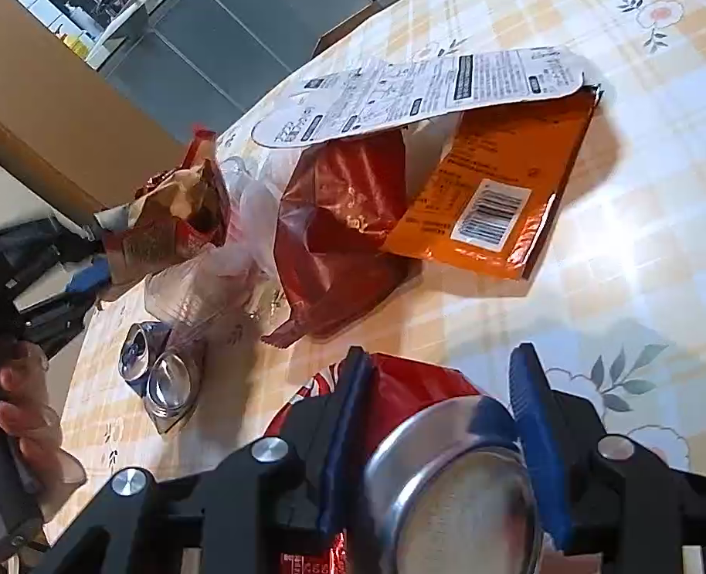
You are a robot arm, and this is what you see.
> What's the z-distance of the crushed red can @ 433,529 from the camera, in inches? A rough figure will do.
Around 3 in.
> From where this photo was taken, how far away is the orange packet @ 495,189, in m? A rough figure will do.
About 0.21 m from the camera.
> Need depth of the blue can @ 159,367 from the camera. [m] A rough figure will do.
About 0.34 m from the camera.
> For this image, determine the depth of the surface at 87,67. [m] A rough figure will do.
Depth: 1.04 m.
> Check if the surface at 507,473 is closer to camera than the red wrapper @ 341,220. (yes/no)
Yes
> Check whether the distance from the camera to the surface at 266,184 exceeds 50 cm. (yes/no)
No
